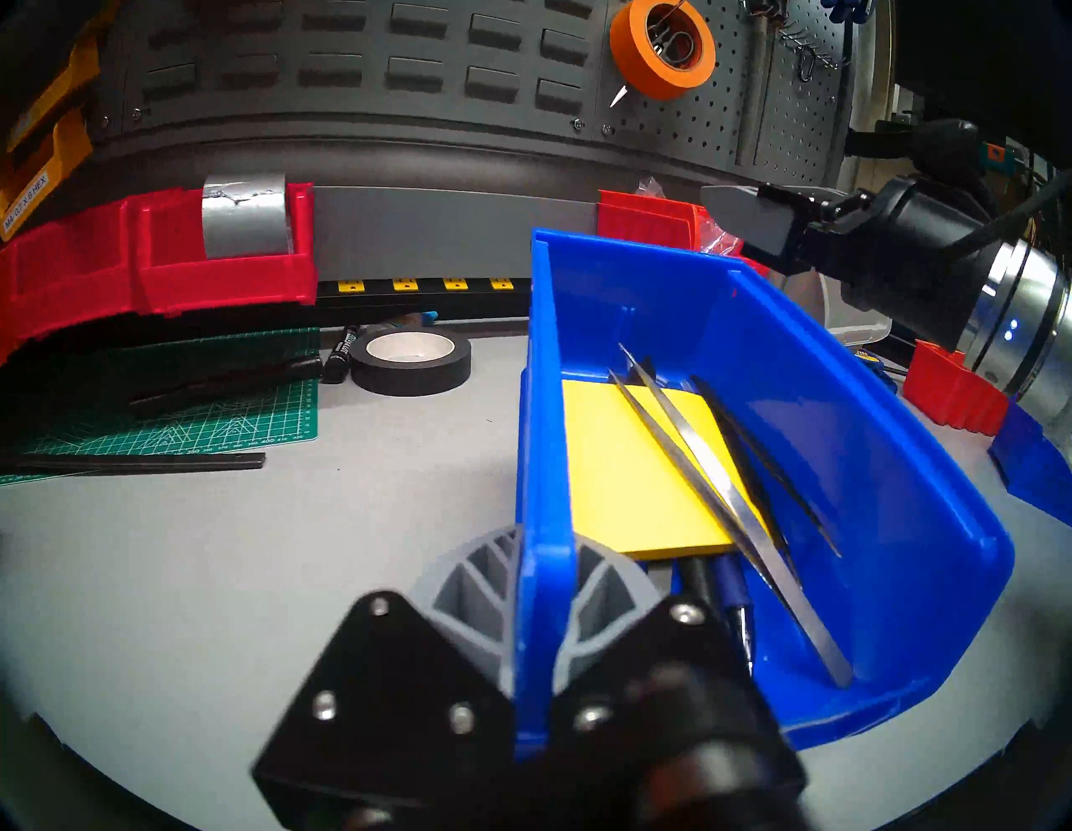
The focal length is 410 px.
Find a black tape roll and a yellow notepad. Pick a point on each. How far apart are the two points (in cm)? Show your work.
Black tape roll: at (429, 365), depth: about 33.8 cm
Yellow notepad: at (630, 500), depth: about 14.3 cm
Offset across the image: about 14.2 cm
Depth offset = 33.8 - 14.3 = 19.5 cm
Distance = sqrt(offset across the image^2 + depth offset^2) = sqrt(14.2^2 + 19.5^2) = 24.1 cm
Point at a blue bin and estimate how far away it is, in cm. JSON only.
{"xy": [917, 581], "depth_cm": 9.1}
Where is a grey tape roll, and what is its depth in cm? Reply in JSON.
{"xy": [243, 212], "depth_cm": 21.0}
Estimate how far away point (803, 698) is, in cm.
10.1
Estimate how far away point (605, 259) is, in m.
0.197
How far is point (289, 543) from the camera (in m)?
0.193
